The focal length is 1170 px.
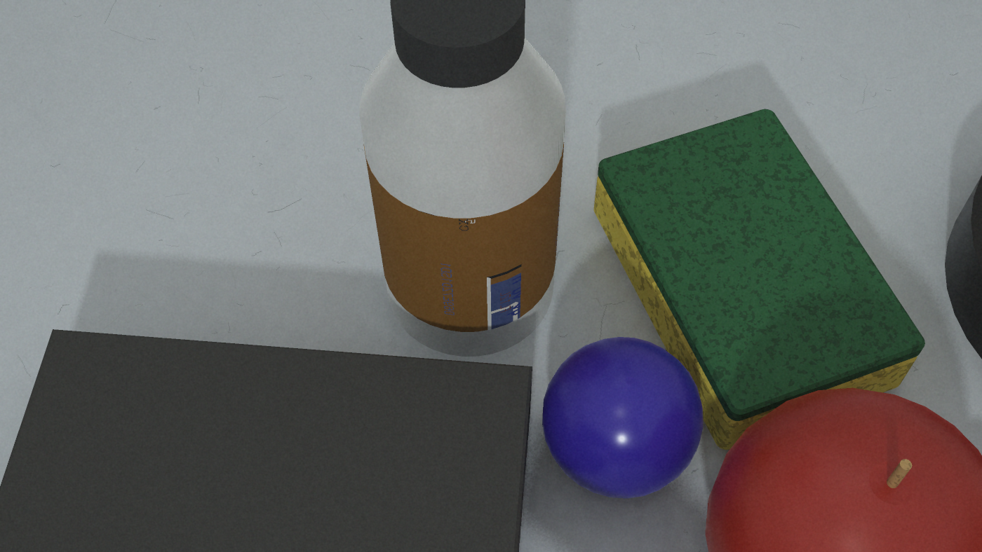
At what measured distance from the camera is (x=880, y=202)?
1.235 feet

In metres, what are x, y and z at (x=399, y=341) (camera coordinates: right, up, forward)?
(-0.027, -0.020, 0.351)

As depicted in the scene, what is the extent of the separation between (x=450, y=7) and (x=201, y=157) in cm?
15.8

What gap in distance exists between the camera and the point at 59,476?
0.296m

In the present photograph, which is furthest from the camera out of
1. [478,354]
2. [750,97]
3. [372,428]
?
[750,97]

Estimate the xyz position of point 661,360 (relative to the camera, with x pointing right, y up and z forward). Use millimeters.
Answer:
(44, -22, 302)

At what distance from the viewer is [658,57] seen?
41.0 centimetres

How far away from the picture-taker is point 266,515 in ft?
0.953

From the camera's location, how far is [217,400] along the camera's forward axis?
0.308 metres

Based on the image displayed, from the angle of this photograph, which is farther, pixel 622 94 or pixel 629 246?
pixel 622 94

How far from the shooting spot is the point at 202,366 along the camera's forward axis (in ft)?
1.027

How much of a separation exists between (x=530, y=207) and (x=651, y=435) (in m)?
0.065

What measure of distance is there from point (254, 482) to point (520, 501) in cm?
6.7

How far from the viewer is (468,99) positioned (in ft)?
0.872

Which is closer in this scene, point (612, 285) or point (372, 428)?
point (372, 428)

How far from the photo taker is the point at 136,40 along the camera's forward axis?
417mm

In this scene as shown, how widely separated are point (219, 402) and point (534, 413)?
3.52 inches

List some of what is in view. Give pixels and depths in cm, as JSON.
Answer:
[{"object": "ball", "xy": [622, 417], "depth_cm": 29.2}, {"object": "sponge", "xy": [750, 271], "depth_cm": 33.2}]
